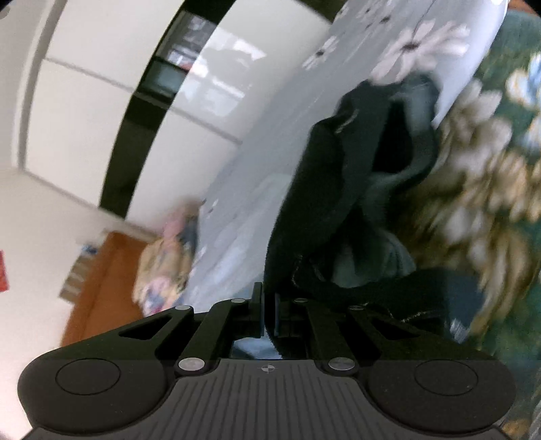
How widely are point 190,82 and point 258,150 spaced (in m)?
0.862

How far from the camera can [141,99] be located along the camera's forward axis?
1.362m

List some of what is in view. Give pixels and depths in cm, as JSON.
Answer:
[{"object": "wooden floor", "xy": [101, 288], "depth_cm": 132.5}]

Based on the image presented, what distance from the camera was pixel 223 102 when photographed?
4.761 ft

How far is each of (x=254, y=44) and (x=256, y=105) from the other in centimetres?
40.9

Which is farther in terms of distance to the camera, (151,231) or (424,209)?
(151,231)

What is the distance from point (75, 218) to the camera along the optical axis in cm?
165.8

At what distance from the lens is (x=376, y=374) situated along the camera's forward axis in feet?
0.161

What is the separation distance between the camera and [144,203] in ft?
6.050

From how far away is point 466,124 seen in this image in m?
0.254

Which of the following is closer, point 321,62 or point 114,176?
point 321,62

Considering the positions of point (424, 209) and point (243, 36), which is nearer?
point (424, 209)

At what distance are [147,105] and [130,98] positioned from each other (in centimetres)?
14.9

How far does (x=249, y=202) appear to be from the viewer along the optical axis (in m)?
0.753

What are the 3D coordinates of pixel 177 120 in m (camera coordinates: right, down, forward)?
(-0.600, -0.731, 1.489)

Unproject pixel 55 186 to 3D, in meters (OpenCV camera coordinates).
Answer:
(-1.902, -0.397, 1.656)

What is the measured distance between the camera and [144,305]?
1.284 meters

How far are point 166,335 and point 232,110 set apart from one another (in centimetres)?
164.2
